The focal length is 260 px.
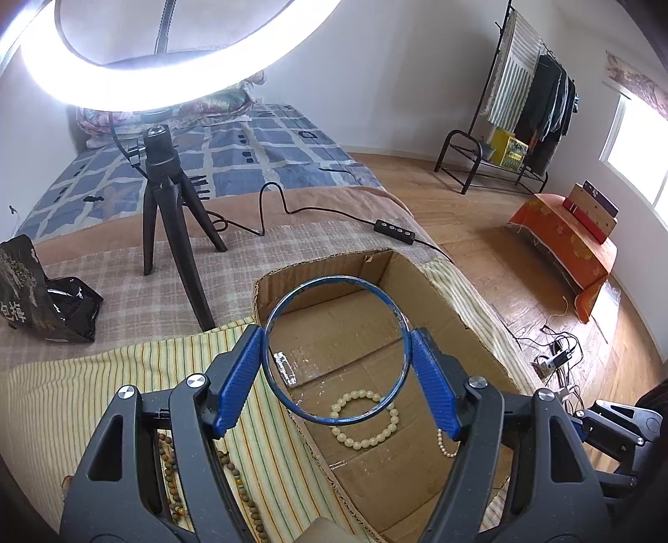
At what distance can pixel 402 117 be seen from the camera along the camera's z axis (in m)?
1.57

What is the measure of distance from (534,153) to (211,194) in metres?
2.46

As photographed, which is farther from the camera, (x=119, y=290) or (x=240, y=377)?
(x=119, y=290)

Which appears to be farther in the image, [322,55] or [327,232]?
[322,55]

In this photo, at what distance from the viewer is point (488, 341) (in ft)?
0.93

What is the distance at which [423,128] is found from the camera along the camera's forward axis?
1.68m

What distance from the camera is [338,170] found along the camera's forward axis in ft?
2.00

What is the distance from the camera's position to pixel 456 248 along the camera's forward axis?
105.1cm

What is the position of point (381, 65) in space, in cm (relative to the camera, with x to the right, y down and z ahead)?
(29.1, -123.2, 123.8)

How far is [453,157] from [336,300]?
6.951 feet

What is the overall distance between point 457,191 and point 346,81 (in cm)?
101.7

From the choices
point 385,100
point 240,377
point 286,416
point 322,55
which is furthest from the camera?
point 385,100

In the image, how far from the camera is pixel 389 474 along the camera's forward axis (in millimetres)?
159

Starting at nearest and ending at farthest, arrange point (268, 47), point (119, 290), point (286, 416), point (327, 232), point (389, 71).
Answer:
point (268, 47), point (286, 416), point (119, 290), point (327, 232), point (389, 71)

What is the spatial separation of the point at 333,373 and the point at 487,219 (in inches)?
59.05

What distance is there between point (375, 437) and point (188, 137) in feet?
2.96

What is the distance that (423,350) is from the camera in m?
0.10

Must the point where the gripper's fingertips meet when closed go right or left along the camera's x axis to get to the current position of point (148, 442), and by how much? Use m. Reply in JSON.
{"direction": "left", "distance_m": 0.058}

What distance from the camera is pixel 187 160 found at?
0.55 m

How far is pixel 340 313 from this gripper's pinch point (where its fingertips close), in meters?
0.15

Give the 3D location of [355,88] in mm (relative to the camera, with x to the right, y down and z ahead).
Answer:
(125, -1075, 1320)

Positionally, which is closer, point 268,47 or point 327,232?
point 268,47

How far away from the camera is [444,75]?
53.69 inches

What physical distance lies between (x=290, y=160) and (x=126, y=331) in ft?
1.78

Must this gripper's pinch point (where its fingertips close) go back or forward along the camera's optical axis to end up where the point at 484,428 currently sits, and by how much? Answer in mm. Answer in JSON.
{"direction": "back", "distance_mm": 82}

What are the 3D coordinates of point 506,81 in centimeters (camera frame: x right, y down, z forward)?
(115.3, -122.2, 110.0)

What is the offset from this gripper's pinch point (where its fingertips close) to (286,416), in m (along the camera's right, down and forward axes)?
(-0.041, 0.098, 0.062)
